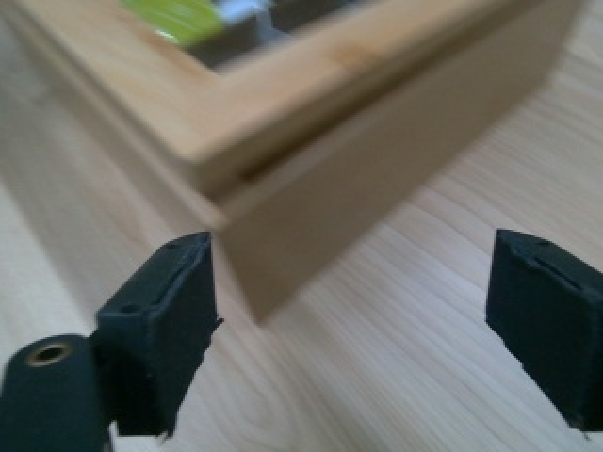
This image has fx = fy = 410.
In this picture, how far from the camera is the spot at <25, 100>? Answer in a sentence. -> The spot at <25, 100> lies at roughly 0.272 metres from the camera.
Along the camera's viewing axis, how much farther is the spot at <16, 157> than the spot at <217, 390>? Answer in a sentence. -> The extra depth of the spot at <16, 157> over the spot at <217, 390> is 0.085 metres.
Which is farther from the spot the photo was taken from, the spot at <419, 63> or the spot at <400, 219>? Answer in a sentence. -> When the spot at <419, 63> and the spot at <400, 219> are compared by camera distance, the farther is the spot at <400, 219>.
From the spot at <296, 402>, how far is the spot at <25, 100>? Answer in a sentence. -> As the crow flies, the spot at <296, 402> to the spot at <25, 100> is 0.260 metres.
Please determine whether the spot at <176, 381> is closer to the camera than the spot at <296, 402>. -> yes
